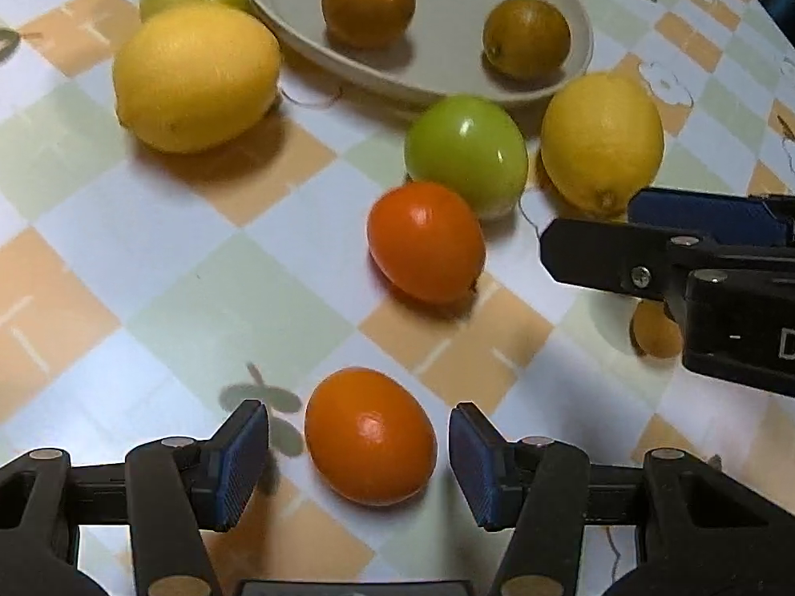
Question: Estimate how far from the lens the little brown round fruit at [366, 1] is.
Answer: 9.6 inches

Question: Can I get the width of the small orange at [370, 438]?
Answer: 1.3 inches

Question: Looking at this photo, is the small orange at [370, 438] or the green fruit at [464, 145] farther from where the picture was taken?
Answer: The green fruit

